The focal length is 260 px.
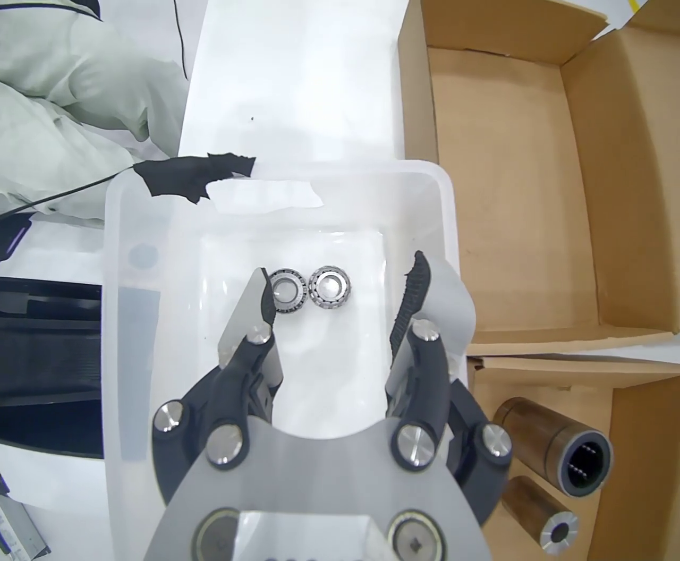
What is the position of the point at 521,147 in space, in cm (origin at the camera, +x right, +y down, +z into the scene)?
(19.9, -12.7, 24.9)

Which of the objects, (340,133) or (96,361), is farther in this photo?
(96,361)

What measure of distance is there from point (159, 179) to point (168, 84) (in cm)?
41.3

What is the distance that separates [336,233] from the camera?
23.5cm

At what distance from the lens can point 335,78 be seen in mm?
254

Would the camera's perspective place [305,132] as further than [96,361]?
No

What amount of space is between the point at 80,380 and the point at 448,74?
0.77 m

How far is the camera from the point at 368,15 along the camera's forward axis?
26.4 centimetres

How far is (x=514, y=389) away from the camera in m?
0.22

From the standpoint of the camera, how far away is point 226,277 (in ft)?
0.74

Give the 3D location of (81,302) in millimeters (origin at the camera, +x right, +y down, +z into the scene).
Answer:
(-556, 73, 544)

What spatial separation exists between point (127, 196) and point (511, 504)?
37.6 centimetres

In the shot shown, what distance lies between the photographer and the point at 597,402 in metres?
0.22

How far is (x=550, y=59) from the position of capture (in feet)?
0.84

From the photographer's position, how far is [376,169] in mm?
145

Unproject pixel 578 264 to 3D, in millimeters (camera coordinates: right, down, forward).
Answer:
(250, -6, 237)

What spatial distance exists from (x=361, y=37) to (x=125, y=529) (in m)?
0.43

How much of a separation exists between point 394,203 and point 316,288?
0.09 meters

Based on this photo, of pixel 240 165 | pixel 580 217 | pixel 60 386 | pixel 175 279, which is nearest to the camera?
pixel 240 165

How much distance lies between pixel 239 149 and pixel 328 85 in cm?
11.2

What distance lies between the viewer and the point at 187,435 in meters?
0.07

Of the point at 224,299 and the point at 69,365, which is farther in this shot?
the point at 69,365

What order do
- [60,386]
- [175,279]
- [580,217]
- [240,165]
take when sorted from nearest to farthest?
[240,165], [175,279], [580,217], [60,386]
